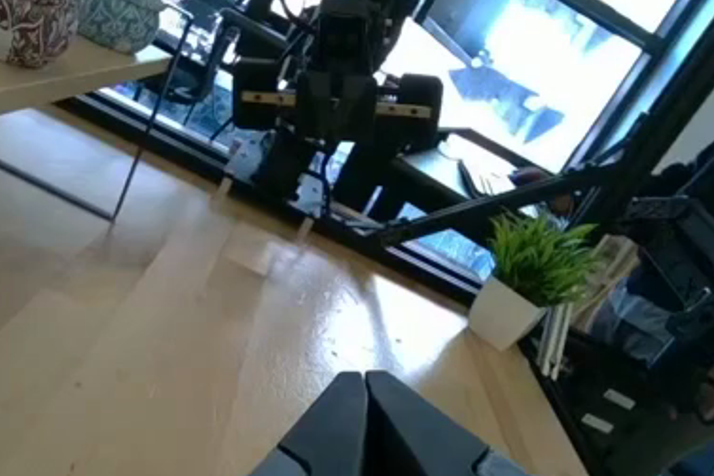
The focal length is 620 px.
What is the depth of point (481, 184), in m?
1.193
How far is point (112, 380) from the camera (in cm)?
35.9
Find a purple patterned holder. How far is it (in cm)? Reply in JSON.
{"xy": [4, 0], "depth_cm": 24.5}
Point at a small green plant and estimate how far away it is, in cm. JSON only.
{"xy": [544, 255], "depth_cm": 66.1}
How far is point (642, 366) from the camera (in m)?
0.858
